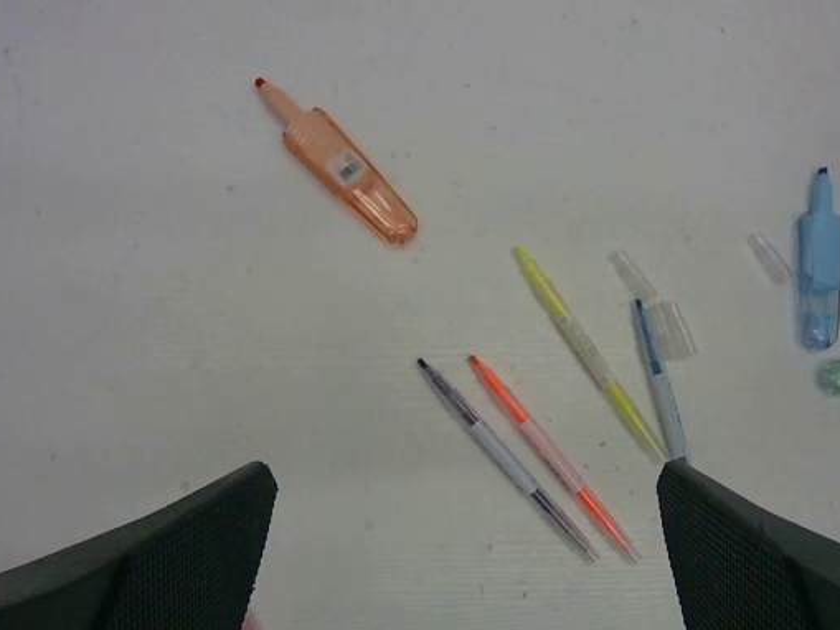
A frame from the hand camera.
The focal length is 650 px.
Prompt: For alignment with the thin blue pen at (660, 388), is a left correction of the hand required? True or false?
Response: False

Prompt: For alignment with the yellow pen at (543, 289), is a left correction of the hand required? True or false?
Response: False

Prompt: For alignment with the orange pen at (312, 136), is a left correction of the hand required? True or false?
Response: True

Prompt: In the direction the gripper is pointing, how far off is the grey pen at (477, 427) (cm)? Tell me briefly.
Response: Around 13.6 centimetres forward.

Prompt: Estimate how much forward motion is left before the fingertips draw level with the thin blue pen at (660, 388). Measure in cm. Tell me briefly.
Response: Looks like 16.7 centimetres.

